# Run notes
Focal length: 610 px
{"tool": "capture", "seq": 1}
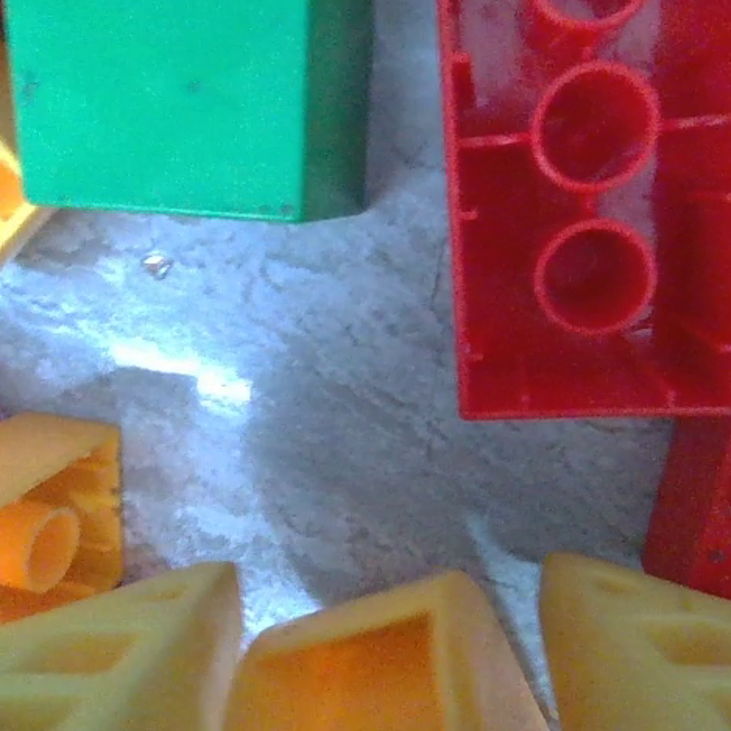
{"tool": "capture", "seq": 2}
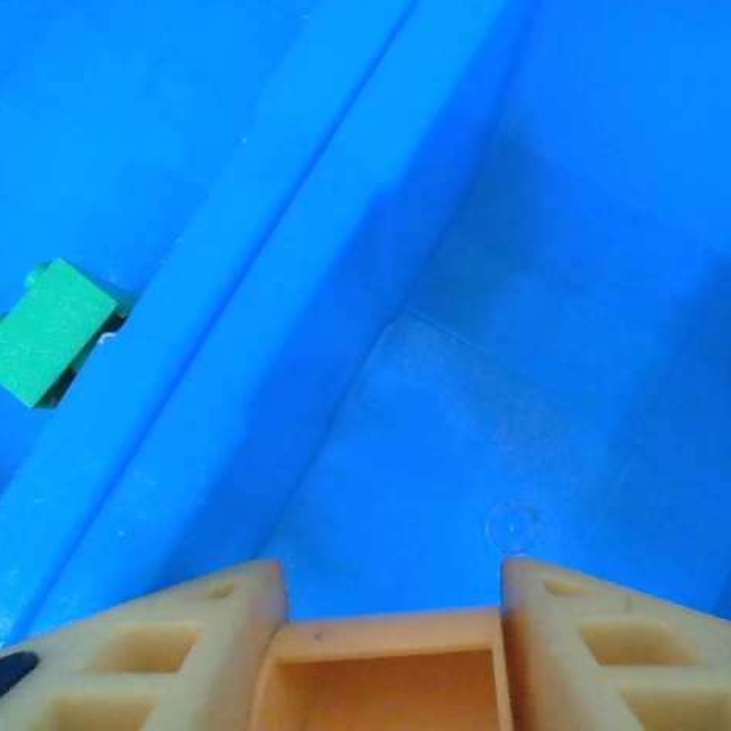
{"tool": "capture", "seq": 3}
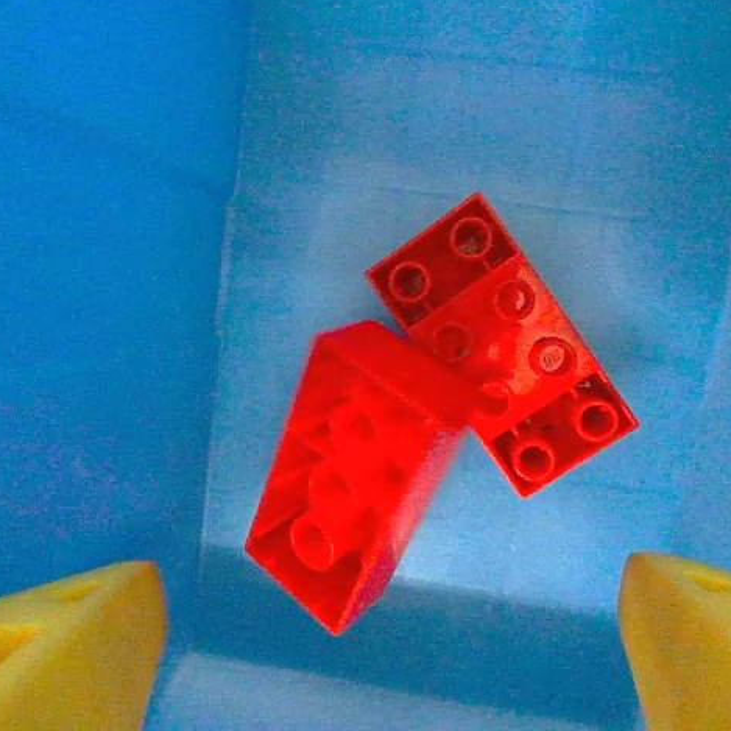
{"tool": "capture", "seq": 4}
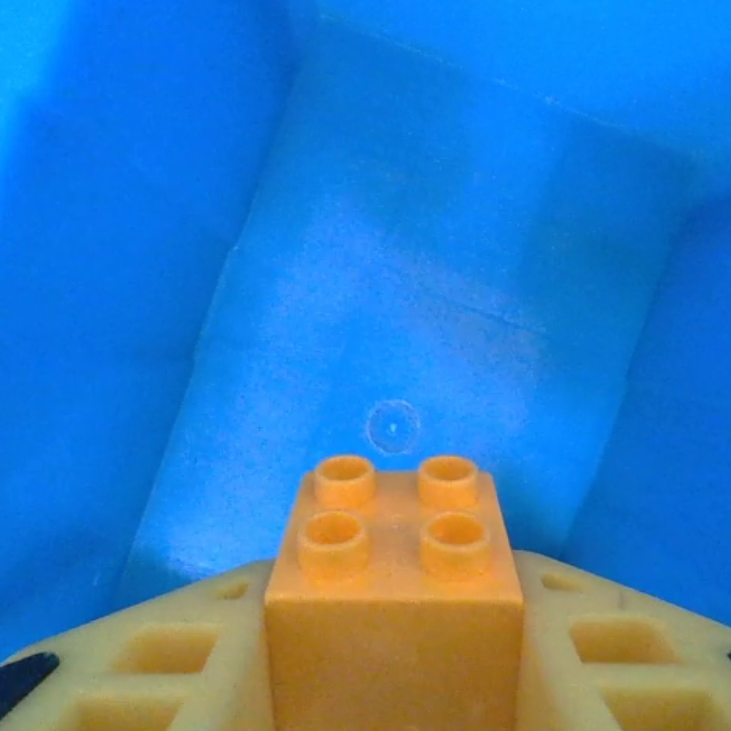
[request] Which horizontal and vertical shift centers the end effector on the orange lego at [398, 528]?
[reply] 0.0 inches to the right, then 0.6 inches up
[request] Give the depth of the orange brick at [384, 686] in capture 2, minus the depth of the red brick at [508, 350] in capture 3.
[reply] -1.9 inches
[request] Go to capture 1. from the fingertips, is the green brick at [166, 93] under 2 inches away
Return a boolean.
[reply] false
